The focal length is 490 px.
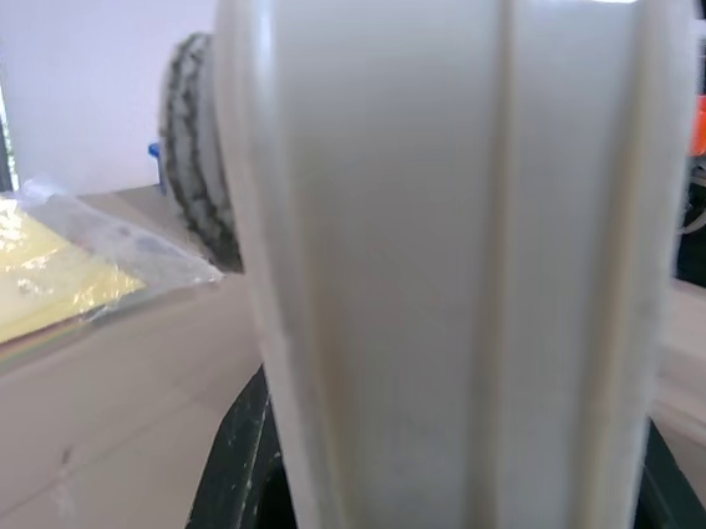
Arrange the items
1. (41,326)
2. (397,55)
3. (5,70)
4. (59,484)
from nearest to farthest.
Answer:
(397,55), (59,484), (41,326), (5,70)

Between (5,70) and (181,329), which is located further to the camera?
(5,70)

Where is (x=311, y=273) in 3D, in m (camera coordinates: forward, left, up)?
(0.073, 0.006, -0.001)

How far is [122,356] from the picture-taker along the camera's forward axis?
40.1 centimetres

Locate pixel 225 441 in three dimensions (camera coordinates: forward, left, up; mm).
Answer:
(73, 19, -26)

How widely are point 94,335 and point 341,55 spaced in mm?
423

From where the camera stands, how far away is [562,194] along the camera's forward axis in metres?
0.07

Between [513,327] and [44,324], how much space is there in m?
0.43

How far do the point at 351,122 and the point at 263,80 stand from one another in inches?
0.50

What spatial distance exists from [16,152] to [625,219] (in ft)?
2.95

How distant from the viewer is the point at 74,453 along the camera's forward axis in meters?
0.30

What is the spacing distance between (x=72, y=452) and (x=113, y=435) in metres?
0.03

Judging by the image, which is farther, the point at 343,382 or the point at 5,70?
the point at 5,70

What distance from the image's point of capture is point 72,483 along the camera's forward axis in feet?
0.94

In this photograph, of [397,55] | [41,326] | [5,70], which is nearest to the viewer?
[397,55]

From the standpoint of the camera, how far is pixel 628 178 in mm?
60

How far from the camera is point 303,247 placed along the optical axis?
0.07m

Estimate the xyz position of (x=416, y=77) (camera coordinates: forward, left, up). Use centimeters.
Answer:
(6.6, -0.9, 2.5)

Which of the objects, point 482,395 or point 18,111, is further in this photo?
point 18,111

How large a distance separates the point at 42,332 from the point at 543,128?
440 millimetres

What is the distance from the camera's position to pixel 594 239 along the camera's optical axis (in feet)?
0.21

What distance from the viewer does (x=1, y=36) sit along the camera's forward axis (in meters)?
0.70

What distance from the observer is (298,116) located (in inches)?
2.63
